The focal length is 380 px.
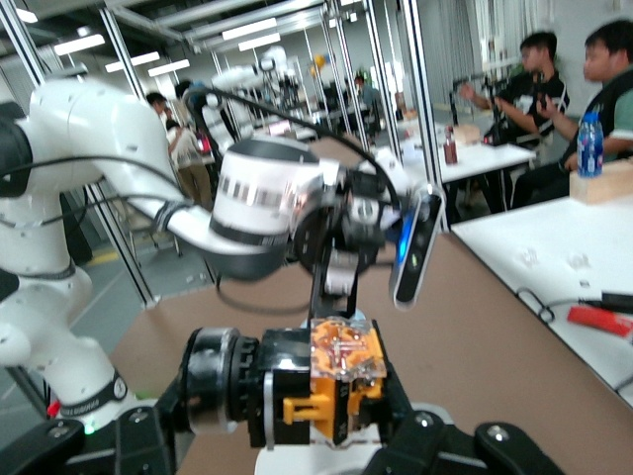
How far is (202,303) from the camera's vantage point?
1.377 m

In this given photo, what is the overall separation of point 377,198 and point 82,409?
782mm

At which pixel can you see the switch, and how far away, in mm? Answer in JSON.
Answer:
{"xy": [337, 381], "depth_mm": 118}

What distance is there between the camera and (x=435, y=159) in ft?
4.423

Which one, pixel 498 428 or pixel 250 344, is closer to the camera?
pixel 498 428

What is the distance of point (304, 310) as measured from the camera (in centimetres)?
116.3

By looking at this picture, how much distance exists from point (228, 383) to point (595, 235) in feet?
4.380

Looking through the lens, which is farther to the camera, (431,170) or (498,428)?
(431,170)

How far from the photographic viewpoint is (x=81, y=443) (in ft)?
0.337

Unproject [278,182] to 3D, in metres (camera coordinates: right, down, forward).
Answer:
(-0.035, -0.048, 0.327)

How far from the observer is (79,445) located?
0.102 meters

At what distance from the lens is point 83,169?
525mm

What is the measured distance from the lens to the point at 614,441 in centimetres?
59.1

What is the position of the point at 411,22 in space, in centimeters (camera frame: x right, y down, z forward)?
(28.1, -65.6, 114.9)

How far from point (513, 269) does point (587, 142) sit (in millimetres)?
564

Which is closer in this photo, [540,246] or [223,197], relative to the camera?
[223,197]

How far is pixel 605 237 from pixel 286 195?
1.172 m

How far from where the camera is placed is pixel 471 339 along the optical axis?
2.852 feet
